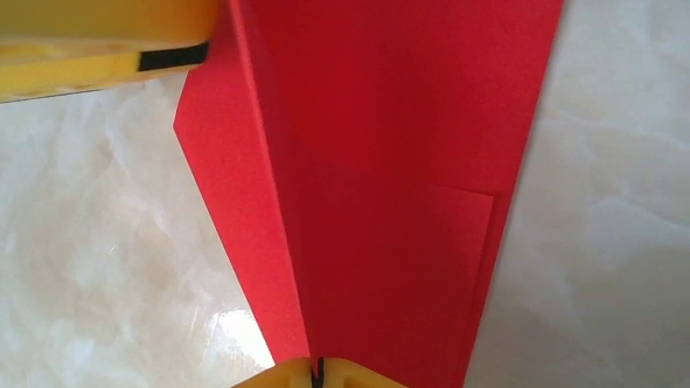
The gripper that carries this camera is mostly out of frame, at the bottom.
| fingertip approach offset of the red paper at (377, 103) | 4.2 cm |
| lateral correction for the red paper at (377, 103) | Right |
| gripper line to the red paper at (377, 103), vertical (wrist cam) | Up by 4.8 cm |
